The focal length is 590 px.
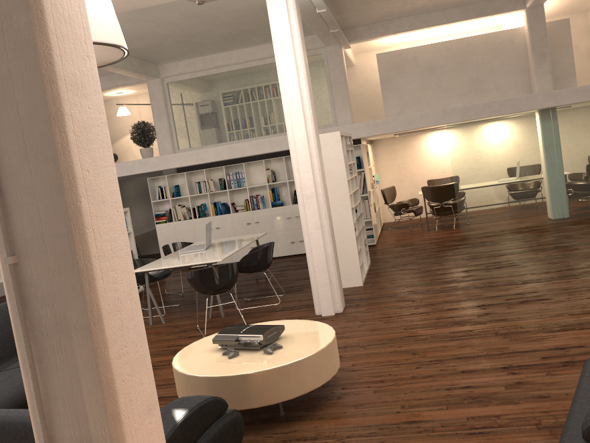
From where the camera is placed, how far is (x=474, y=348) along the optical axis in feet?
21.0

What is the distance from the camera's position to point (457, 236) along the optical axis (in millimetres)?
13948

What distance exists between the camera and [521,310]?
7467 millimetres

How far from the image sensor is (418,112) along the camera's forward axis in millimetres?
14865

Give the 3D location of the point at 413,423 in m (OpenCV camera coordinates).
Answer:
(0.98, 1.67, 4.92)

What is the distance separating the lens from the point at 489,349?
6310 mm

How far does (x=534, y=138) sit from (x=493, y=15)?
3.08 metres

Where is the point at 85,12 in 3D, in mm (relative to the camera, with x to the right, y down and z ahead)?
(-920, -918, 2619)

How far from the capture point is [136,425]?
2.59m

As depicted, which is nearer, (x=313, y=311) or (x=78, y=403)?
(x=78, y=403)

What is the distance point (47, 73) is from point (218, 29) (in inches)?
427

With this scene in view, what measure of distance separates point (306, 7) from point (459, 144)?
523cm

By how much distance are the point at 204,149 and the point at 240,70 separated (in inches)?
93.4

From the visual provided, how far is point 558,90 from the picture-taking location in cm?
1283

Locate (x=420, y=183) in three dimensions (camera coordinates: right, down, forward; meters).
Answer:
(3.90, -1.19, 18.40)

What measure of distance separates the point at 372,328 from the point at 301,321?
1619 millimetres

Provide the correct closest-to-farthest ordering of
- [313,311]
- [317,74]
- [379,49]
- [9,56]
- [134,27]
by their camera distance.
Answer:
[9,56] < [313,311] < [134,27] < [317,74] < [379,49]

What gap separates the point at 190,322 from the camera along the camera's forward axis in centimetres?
970

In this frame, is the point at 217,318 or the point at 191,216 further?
the point at 191,216

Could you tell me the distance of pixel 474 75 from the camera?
14.5m

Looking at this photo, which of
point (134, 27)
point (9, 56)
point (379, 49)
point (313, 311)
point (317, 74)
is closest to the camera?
point (9, 56)

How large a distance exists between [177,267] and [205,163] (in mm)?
5513

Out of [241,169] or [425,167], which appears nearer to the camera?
[241,169]
